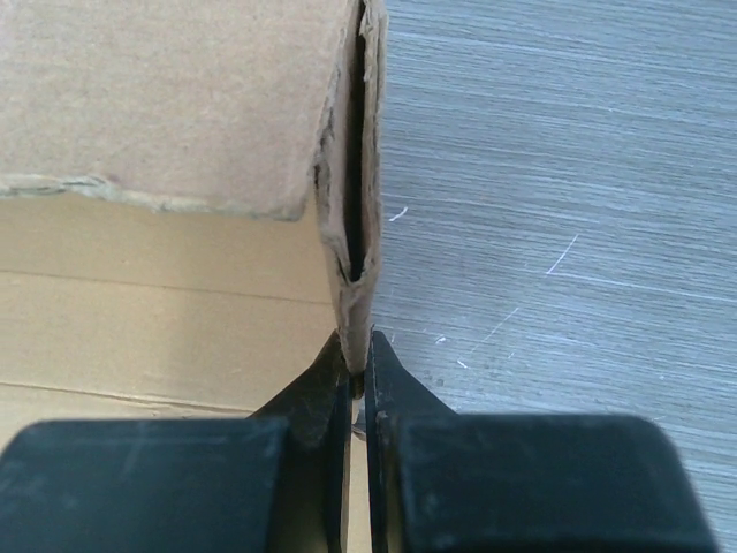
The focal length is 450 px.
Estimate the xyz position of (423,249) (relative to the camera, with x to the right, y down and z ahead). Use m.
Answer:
(0.033, -0.018, 0.248)

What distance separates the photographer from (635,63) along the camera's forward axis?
9.99 inches

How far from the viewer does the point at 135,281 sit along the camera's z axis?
9.65 inches

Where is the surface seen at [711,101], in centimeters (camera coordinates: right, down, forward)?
(19.6, -10.1, 25.1)

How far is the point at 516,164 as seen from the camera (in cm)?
25.1

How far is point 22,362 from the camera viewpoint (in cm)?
24.4

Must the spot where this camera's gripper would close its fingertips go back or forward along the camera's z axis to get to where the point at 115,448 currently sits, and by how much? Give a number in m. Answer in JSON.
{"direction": "back", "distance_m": 0.116}

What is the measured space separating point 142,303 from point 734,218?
32.7 cm

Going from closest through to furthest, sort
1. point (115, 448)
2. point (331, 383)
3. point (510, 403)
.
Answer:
point (115, 448)
point (331, 383)
point (510, 403)

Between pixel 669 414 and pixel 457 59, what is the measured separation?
22.6cm

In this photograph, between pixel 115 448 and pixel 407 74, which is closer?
pixel 115 448

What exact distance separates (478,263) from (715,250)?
130 mm

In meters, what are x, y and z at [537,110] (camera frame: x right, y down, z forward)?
(0.098, -0.097, 0.253)

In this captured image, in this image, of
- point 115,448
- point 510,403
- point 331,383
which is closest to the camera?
point 115,448

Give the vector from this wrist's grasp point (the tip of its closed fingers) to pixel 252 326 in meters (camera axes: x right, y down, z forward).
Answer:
(-0.057, 0.006, 0.094)

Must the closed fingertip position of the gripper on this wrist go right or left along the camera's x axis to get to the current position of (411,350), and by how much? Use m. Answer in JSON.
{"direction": "right", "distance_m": 0.029}

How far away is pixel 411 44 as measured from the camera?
0.258 meters

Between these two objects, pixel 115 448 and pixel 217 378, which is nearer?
pixel 115 448

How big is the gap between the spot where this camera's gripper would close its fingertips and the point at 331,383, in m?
0.053

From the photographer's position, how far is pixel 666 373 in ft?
0.787

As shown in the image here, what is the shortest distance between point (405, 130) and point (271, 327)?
0.132 meters

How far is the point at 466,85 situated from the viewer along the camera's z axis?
10.04 inches

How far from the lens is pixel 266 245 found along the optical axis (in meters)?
0.246

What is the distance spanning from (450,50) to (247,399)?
226 millimetres

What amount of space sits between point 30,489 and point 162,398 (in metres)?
0.232

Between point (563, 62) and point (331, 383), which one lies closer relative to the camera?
point (331, 383)

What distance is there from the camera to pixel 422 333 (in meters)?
0.244
